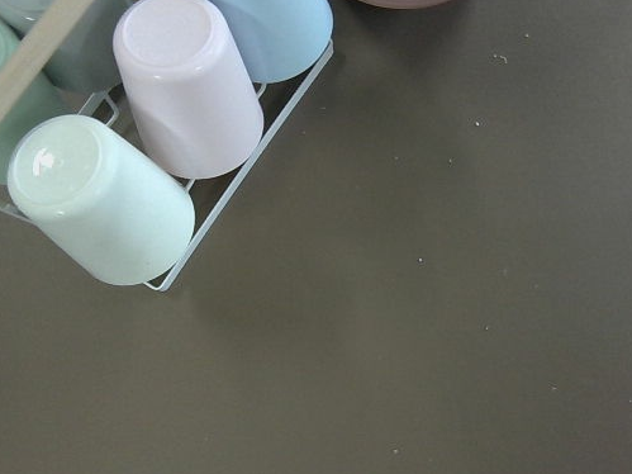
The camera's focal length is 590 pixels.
- Given 610mm, is the spot at column 82, row 382 nearer the camera than that?
A. No B. Yes
- B
- Given 540mm, is the spot at column 186, row 86 nearer the camera than that?
A. No B. Yes
- B
- Given 180mm, is the spot at column 556, row 209 nearer the camera than that?
A. No B. Yes
- A
- Given 430mm, is the spot at column 66, row 18 nearer the camera than that?
A. Yes B. No
- A
- Given 200mm, is the spot at column 150, row 138 nearer the camera than that?
A. No B. Yes
- A
